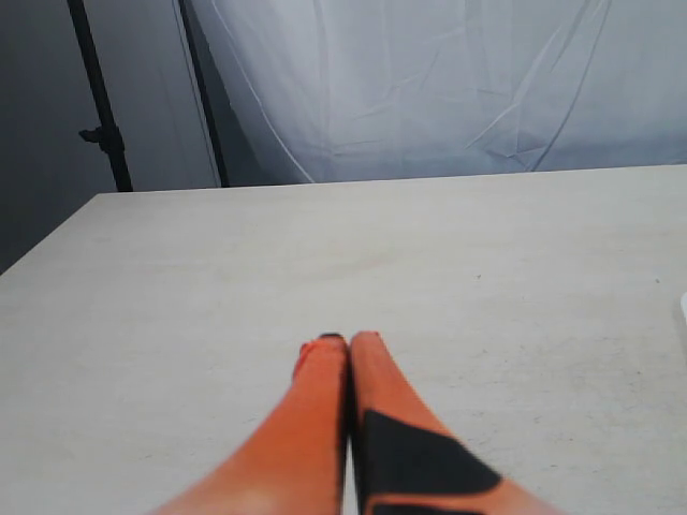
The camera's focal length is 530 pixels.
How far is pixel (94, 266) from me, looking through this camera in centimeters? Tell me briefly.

Maybe 58.0 centimetres.

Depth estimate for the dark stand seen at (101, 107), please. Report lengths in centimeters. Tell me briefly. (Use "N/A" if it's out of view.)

The depth is 77.7 centimetres.

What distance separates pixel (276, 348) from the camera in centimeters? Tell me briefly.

Pixel (276, 348) sits about 43.5 centimetres away.

